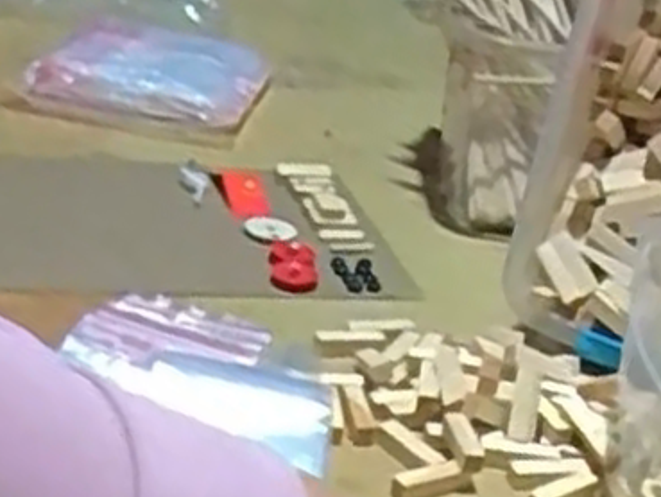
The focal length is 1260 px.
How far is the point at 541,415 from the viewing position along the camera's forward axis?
2.096 ft

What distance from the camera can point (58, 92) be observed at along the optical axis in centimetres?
97.1

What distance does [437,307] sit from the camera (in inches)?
29.65

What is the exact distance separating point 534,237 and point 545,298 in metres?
0.040

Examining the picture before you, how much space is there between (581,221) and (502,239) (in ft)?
0.502

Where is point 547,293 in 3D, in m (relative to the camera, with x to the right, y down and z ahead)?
(0.123, 0.026, 0.709)

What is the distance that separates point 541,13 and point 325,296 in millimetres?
275

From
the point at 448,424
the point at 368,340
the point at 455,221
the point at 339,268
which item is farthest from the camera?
the point at 455,221

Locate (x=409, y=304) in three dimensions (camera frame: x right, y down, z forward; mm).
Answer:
(48, 33, 763)

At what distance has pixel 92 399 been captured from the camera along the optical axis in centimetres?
27.3

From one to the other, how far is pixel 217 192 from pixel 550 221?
0.240 metres

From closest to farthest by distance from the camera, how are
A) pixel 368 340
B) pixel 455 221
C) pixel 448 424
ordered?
pixel 448 424
pixel 368 340
pixel 455 221

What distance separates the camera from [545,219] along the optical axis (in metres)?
0.729

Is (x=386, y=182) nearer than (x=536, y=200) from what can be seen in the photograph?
No

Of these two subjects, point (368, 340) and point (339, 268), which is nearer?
point (368, 340)

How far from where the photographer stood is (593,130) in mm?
713

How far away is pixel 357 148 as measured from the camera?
3.304 ft

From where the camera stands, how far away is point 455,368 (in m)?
0.659

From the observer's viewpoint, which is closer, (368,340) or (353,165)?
(368,340)

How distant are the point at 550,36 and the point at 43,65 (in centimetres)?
37.8

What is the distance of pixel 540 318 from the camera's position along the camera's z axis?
71.5cm

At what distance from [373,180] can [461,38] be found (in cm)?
13.7

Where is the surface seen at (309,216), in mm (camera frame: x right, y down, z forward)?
(-14, -22, 851)
